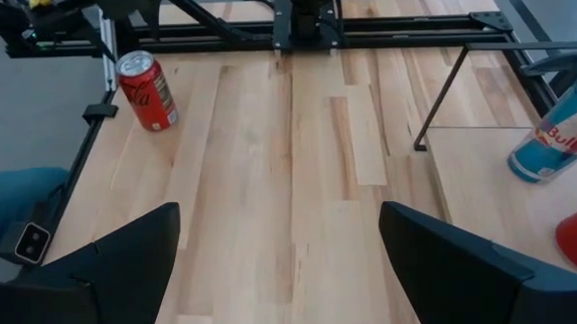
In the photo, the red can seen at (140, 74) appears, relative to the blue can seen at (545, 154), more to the left.
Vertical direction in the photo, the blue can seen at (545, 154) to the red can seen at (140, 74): up.
